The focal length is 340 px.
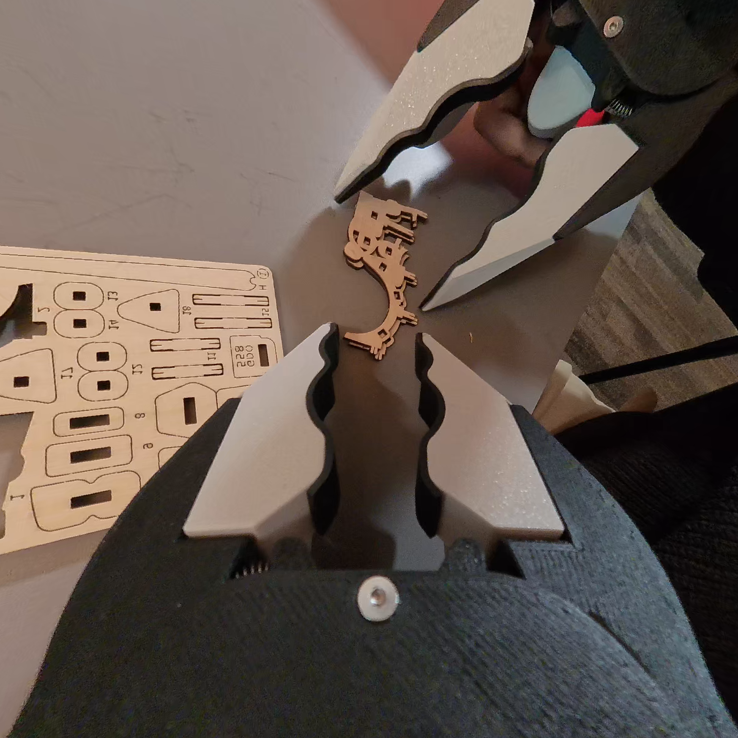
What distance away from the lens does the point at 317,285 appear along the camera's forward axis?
15.8 cm

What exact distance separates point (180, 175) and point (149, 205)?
20 millimetres

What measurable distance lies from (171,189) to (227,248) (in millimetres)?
31

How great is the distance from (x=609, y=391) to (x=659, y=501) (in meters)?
1.374

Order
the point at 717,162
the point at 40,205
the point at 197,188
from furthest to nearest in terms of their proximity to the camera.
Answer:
1. the point at 717,162
2. the point at 197,188
3. the point at 40,205

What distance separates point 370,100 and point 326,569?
0.244 metres

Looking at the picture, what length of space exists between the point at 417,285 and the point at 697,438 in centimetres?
21.7

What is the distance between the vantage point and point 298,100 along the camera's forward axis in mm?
179

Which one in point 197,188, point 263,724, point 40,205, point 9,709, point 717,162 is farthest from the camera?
point 717,162

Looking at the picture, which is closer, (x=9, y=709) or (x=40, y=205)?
(x=9, y=709)

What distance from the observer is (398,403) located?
158 millimetres

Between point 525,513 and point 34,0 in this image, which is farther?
point 34,0

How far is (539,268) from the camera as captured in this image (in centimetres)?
21.9

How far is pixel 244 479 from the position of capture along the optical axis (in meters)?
0.074

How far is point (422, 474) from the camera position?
0.244ft

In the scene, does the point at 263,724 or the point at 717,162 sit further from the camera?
the point at 717,162

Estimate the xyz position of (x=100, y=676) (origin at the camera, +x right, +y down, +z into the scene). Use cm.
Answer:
(-3.6, 4.1, 4.8)

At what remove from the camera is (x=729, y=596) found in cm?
14.5

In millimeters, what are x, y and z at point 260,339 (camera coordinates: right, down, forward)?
(-44, -12, 141)

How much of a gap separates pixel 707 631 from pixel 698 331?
86.71 inches

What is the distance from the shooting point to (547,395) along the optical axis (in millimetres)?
295

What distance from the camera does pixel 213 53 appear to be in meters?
0.167

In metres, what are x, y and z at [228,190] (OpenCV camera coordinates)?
(-0.062, -0.079, 0.153)
